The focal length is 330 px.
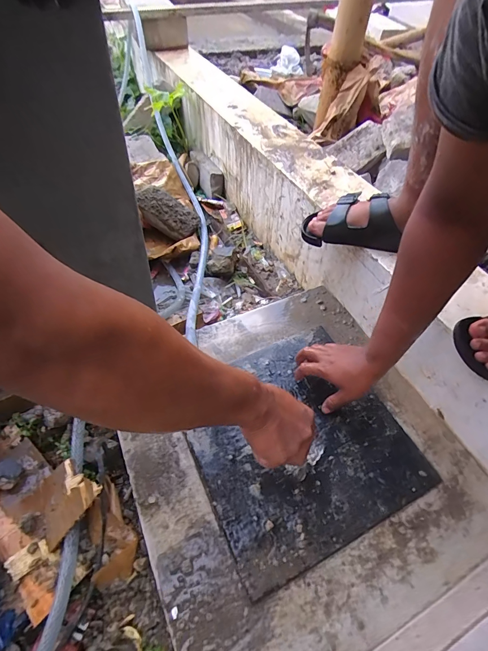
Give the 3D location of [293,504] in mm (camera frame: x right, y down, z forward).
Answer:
(74, 267, 490)

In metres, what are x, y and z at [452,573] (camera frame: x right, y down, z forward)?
(0.286, 0.339, 0.449)

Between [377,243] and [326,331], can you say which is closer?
[377,243]

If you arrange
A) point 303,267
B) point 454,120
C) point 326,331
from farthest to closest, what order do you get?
point 303,267, point 326,331, point 454,120

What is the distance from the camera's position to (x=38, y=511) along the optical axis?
1.665ft

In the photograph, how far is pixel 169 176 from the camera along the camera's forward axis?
3.534ft

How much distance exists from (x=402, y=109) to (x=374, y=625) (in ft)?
4.47

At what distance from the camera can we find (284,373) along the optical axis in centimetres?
62.9

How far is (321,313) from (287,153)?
449 mm

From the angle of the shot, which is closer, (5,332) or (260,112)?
(5,332)

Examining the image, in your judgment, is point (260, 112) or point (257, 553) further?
point (260, 112)

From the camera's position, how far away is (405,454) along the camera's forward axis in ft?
1.77

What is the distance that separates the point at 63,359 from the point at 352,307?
24.50 inches

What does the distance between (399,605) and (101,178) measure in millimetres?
716

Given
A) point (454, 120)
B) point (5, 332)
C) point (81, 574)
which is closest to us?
point (5, 332)

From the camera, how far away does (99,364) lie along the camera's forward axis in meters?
0.21

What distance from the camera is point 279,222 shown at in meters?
0.89

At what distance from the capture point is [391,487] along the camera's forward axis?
0.51 meters

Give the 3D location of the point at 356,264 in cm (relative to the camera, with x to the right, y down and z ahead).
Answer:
(22.3, -12.1, 65.3)

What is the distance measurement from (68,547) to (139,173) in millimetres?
1016

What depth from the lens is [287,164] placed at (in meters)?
0.82

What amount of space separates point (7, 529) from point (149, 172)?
39.37 inches

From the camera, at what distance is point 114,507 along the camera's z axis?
517mm
